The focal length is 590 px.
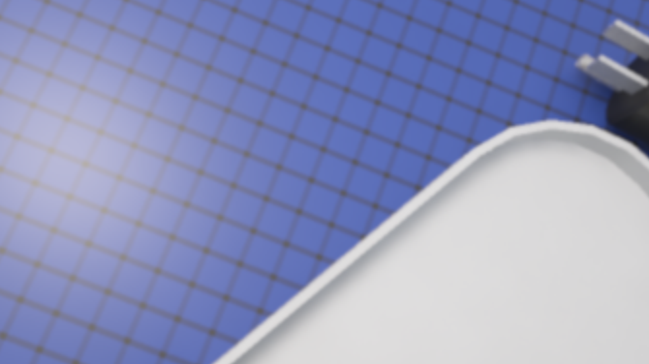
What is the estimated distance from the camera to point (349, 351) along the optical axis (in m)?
0.161

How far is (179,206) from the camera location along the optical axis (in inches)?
6.55

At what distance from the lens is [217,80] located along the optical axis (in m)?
0.177

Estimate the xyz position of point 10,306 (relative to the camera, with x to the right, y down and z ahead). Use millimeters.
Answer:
(-85, 34, 153)

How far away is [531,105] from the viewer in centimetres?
19.2

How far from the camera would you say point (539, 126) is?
0.176m

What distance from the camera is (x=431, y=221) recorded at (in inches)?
6.85

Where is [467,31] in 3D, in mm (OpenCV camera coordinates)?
(46, -48, 194)

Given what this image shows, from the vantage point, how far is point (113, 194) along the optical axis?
164 mm

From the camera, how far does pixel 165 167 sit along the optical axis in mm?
168

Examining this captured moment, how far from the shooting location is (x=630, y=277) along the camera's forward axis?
0.180m

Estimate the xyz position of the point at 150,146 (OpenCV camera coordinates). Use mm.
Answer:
(-51, -10, 169)

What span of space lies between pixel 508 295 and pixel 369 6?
0.099 metres
